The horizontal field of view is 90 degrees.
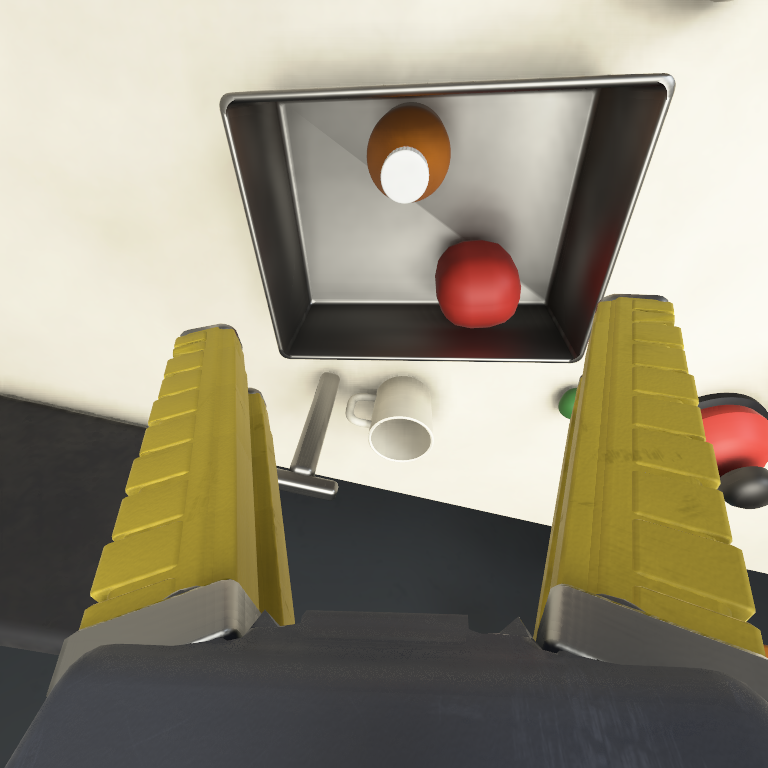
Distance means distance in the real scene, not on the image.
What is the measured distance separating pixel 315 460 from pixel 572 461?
376 millimetres

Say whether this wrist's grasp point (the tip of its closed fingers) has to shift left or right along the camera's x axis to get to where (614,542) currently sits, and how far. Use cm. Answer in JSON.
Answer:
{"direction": "right", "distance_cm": 2.6}

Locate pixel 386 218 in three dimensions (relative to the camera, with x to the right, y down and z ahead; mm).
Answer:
(3, -177, 411)

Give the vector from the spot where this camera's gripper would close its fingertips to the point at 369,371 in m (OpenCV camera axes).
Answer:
(-0.030, -0.009, 0.401)

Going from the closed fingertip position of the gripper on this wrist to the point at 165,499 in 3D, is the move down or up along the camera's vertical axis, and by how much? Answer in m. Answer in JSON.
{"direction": "down", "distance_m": 0.032}

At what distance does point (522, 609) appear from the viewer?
4.365 feet

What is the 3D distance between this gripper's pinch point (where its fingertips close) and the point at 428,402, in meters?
0.39

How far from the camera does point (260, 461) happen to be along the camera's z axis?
12.5 centimetres

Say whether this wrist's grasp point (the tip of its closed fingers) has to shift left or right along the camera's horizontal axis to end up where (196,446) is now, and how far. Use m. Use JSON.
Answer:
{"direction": "left", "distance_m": 0.053}

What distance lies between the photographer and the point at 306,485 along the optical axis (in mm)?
405

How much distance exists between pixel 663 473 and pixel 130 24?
1.645 ft

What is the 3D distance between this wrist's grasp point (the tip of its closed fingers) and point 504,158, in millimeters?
322

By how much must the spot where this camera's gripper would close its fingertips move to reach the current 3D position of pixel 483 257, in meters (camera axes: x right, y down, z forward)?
(0.081, -0.106, 0.205)

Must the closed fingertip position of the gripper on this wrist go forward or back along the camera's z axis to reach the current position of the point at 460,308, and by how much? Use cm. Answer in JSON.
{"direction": "forward", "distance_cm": 20.7}

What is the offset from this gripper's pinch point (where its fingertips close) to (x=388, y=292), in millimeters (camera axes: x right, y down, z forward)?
(-4, -101, 318)

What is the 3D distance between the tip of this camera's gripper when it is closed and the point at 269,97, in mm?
234

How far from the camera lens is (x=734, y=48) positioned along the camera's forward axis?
1.030ft

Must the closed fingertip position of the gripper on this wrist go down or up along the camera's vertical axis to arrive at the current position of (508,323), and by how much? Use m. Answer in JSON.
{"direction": "up", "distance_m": 0.058}

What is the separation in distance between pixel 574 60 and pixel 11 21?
0.49 metres

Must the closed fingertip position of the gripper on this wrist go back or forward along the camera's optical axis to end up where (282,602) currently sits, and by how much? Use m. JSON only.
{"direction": "back", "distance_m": 0.056}
